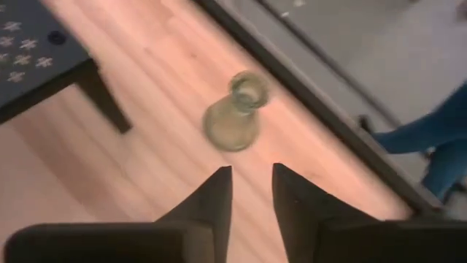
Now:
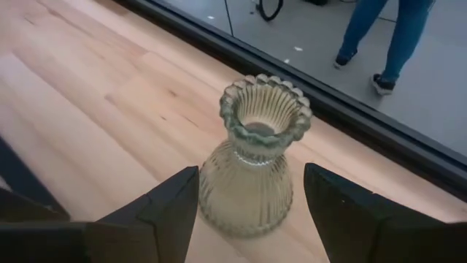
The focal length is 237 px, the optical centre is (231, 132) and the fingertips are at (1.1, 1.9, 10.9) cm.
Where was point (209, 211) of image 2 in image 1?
[211, 133]
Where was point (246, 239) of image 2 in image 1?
[228, 152]
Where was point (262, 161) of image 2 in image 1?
[244, 112]
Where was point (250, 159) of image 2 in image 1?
[239, 110]
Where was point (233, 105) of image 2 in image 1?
[238, 82]
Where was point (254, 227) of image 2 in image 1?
[233, 146]
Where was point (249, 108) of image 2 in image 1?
[244, 88]
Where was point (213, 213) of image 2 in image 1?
[213, 135]
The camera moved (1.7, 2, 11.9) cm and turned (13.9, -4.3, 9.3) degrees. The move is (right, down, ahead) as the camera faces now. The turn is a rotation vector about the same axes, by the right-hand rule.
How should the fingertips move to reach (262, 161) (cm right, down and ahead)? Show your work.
Same point in image 1: (244, 112)
Lens distortion: small
With the camera's turn undone = (244, 112) rotated by (-13.9, 4.3, -9.3) degrees = (263, 166)
Disparity in y = 166 − 161 = 5 px, too small to triangulate
Estimated depth ≈ 11.4 cm
Right of the camera = (x − centre x) × depth / focal length = (262 − 231) × 11.4 / 237 = 1.5 cm
Down from the camera = (y − centre y) × depth / focal length = (161 − 132) × 11.4 / 237 = 1.4 cm
From the fingertips = (right, down, depth) − fingertips = (1.5, 1.4, 11.4) − (1.1, 1.9, 10.9) = (0.4, -0.5, 0.5) cm
Between the fingers? maybe
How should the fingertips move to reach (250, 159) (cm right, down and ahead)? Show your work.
Same point in image 1: (239, 110)
Lens distortion: small
With the camera's turn undone = (239, 110) rotated by (-13.9, 4.3, -9.3) degrees = (258, 165)
Disparity in x = 258 − 250 = 8 px, too small to triangulate
Estimated depth ≈ 11.4 cm
Right of the camera = (x − centre x) × depth / focal length = (250 − 231) × 11.4 / 237 = 0.9 cm
Down from the camera = (y − centre y) × depth / focal length = (159 − 132) × 11.4 / 237 = 1.3 cm
From the fingertips = (right, down, depth) − fingertips = (0.9, 1.3, 11.4) − (1.1, 1.9, 10.9) = (-0.2, -0.6, 0.5) cm
Between the fingers? maybe
